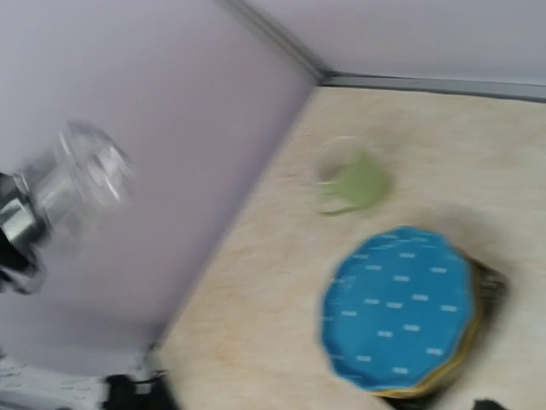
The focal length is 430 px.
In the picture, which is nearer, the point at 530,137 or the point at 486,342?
the point at 486,342

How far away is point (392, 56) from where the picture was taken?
74.4 centimetres

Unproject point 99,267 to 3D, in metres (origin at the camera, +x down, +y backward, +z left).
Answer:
(0.131, -0.872, 0.355)

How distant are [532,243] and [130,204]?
2.372ft

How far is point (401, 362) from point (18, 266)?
41.0 centimetres

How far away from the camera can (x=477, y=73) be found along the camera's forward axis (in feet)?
2.062

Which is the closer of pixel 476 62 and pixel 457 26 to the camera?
pixel 457 26

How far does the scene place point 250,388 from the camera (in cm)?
67.0

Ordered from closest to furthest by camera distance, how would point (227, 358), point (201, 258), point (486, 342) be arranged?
point (486, 342) → point (227, 358) → point (201, 258)

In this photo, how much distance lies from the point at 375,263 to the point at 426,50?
1.202ft

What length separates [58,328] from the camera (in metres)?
0.858

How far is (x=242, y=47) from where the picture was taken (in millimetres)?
907

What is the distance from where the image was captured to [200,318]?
87.2 cm

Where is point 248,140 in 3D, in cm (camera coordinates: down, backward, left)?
(-14.5, -96.9, 4.5)

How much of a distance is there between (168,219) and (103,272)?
0.178 m

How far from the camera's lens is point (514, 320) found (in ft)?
1.397

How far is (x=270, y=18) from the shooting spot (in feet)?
2.901

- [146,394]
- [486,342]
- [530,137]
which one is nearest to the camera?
[486,342]

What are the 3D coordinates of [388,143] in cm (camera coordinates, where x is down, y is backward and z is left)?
(-10.4, -70.9, -20.0)

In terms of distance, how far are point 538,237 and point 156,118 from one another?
0.705 metres

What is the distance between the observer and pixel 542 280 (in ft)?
1.388

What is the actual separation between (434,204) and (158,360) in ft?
2.201
